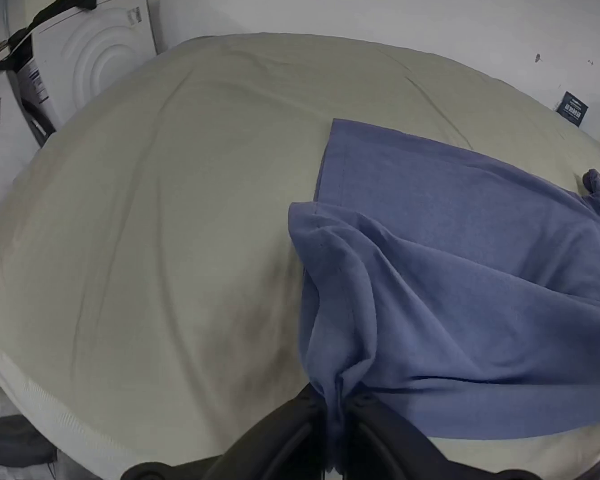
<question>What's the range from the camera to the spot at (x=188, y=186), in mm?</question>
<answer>234 mm</answer>
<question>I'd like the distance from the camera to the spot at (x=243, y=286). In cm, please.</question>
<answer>17.1 cm</answer>
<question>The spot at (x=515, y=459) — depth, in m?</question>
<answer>0.083 m</answer>
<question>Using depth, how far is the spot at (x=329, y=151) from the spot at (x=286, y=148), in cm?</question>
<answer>4.5 cm</answer>
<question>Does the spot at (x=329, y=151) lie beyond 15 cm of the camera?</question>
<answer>yes</answer>
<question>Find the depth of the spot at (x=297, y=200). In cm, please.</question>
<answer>21.6 cm</answer>
